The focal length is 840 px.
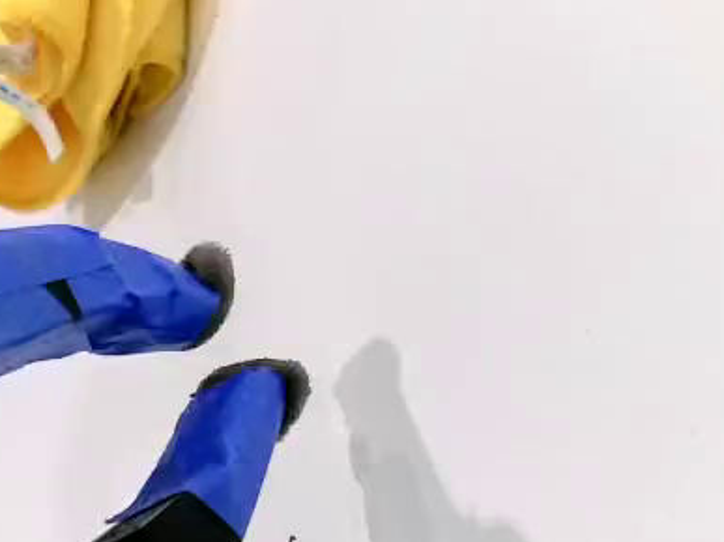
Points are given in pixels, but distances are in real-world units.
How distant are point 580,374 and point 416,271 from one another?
4.2 cm

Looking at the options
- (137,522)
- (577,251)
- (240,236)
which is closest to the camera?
(137,522)

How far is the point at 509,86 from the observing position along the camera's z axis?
0.142 meters

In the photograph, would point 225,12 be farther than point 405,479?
Yes

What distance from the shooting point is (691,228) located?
11.3 centimetres

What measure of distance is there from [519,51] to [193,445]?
82 millimetres

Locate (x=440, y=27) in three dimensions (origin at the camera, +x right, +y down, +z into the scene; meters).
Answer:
(0.015, -0.045, 0.158)

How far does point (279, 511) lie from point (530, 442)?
76 millimetres

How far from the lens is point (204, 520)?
0.327ft

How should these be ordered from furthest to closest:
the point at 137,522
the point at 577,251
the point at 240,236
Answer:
1. the point at 240,236
2. the point at 577,251
3. the point at 137,522

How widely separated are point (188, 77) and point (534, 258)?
0.153m

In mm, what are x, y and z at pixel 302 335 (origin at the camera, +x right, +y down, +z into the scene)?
(-13, 14, 185)

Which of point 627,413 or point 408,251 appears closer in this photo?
point 627,413

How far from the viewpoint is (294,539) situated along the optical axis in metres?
0.181

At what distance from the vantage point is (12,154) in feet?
0.954

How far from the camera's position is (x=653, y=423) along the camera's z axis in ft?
0.375

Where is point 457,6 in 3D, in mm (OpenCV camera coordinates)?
(17, -48, 155)

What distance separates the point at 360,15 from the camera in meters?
0.180

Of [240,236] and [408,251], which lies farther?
[240,236]

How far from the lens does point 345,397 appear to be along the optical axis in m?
0.171

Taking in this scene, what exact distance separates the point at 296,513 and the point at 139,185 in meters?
0.137

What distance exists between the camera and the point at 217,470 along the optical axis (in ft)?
0.354

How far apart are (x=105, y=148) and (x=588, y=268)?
21.6 centimetres
